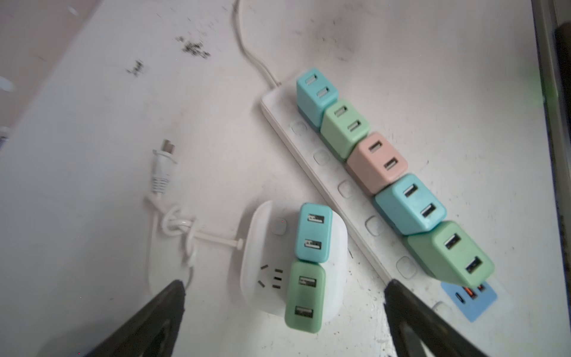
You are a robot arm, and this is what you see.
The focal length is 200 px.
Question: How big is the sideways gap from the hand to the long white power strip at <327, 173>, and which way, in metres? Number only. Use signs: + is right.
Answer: +0.049

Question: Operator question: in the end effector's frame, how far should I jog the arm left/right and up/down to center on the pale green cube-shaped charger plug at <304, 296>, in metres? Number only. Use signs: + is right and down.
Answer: +0.015, +0.047

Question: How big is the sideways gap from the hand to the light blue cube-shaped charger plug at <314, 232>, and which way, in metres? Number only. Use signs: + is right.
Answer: +0.025

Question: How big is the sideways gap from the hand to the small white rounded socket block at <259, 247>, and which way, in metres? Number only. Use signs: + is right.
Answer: -0.022

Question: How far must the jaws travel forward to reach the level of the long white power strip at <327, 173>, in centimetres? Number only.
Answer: 12.9

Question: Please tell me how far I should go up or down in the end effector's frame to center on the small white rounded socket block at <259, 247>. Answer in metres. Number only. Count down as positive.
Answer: +0.060

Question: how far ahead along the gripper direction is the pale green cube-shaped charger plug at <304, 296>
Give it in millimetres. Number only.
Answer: 28

